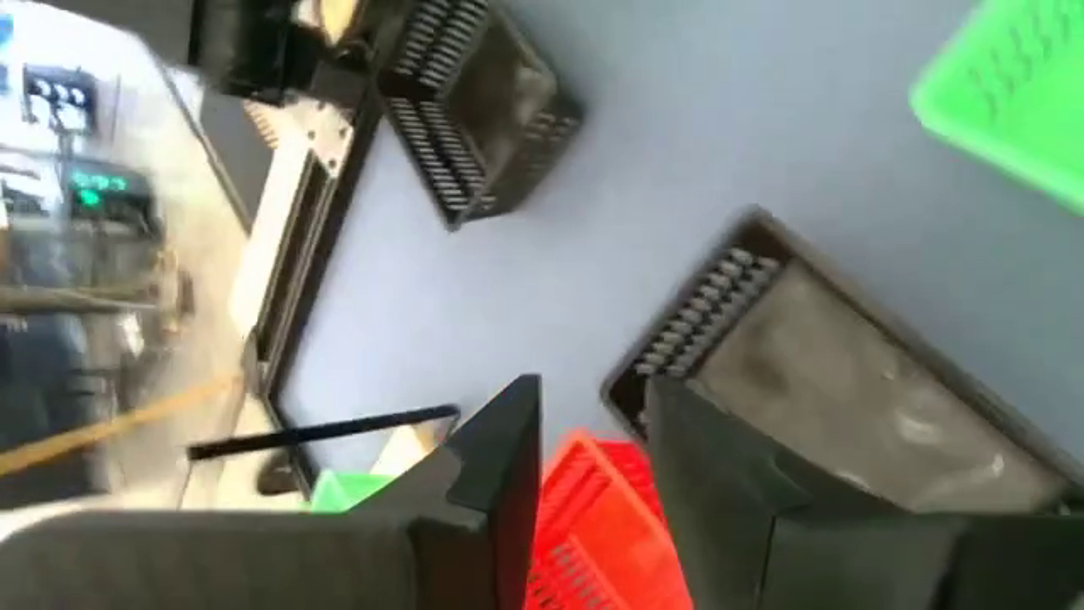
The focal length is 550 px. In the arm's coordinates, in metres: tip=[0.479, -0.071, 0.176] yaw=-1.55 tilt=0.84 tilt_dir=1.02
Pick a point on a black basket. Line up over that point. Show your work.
Black basket: pixel (847, 382)
Where the gripper would land: (847, 373)
Offset right in the image ≈ 0.000 m
Offset up in the image ≈ -0.004 m
Image right, in the arm's axes = (cos(yaw), sin(yaw)) = (cos(-1.55), sin(-1.55)) = (0.021, -1.000)
Image up, in the arm's axes = (-sin(yaw), cos(yaw)) = (1.000, 0.021)
Move = offset right × image right + offset up × image up = 0.000 × (0.021, -1.000) + (-0.004) × (1.000, 0.021) = (-0.004, 0.000) m
New position = tip + move = (0.479, -0.071) + (-0.004, 0.000) = (0.475, -0.071) m
Distance to move = √((-0.004)² + 0.000²) = 0.004 m
Lined up before the move (within 0.02 m)? 0.004 < 0.02, so yes
